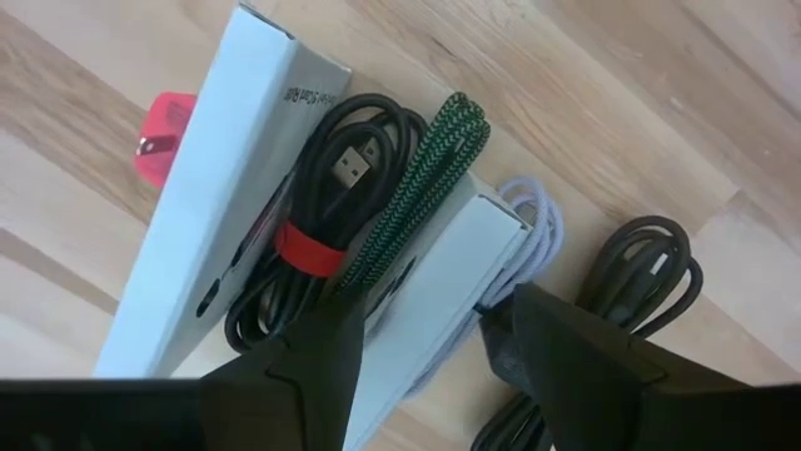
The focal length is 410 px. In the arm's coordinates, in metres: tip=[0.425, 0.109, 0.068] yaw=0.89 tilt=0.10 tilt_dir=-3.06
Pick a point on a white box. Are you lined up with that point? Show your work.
White box: pixel (273, 85)
Where the gripper would land: (441, 297)
Offset right in the image ≈ -0.038 m
Offset up in the image ≈ 0.053 m
Image right, in the arm's axes = (cos(yaw), sin(yaw)) = (cos(0.89), sin(0.89)) = (0.629, 0.777)
Image up, in the arm's axes = (-sin(yaw), cos(yaw)) = (-0.777, 0.629)
Move = offset right · image right + offset up · image up = -0.038 · (0.629, 0.777) + 0.053 · (-0.777, 0.629) = (-0.065, 0.004) m
New position = tip + move = (0.425, 0.109) + (-0.065, 0.004) = (0.360, 0.113) m
Distance to move = √((-0.065)² + 0.004²) = 0.065 m
Lined up (within 0.02 m)? 0.065 ≥ 0.02, so no
